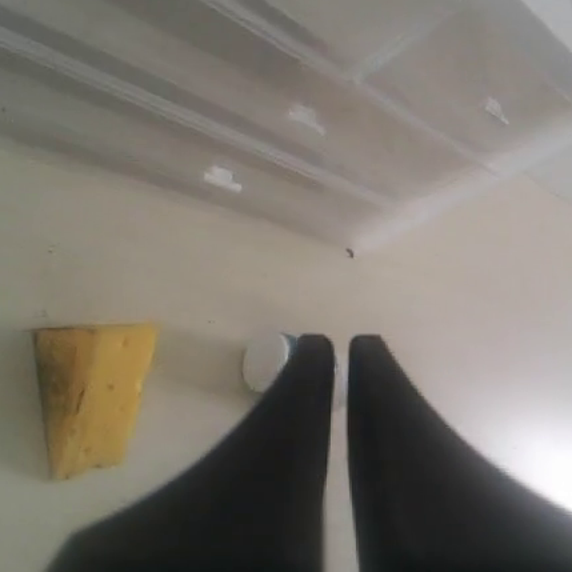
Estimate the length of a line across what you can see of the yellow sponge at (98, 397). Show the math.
Real size: about 6.1 cm
Edges: (95, 326), (101, 466)
Size in pixels = sqrt((101 - 95)^2 + (466 - 326)^2) = 140 px
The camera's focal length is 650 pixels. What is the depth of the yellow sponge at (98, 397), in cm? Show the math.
Distance = focal length * real size / size in pixels = 650 * 6.1 / 140 = 28.3 cm
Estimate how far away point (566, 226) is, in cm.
102.4
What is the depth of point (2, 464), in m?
0.287
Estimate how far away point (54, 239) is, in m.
0.354
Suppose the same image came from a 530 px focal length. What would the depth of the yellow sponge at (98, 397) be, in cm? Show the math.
Distance = focal length * real size / size in pixels = 530 * 6.1 / 140 = 23.1 cm
